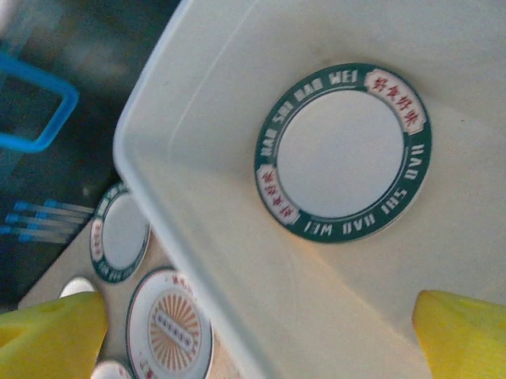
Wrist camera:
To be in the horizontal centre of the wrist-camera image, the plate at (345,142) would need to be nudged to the left.
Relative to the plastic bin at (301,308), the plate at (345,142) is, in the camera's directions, 6.1 cm to the right, 13.7 cm up and 9.8 cm forward.
